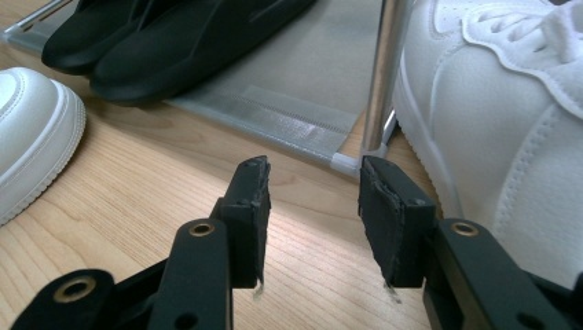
Input: Looking at this photo, would you say the point at (290, 253) is nearer to the camera than the point at (36, 228)? (yes/no)
Output: Yes.
Input: Tell me the distance from the camera to the point at (274, 120).
Output: 22.3 cm.
Input: From where this photo was taken, how far away is the point at (61, 195)?
Output: 22.1 cm.
Input: What depth does the camera see the point at (475, 105) at?
Output: 11.8 cm.
Input: Along the viewing direction, how far away is the point at (248, 198)?
Output: 7.6 cm.
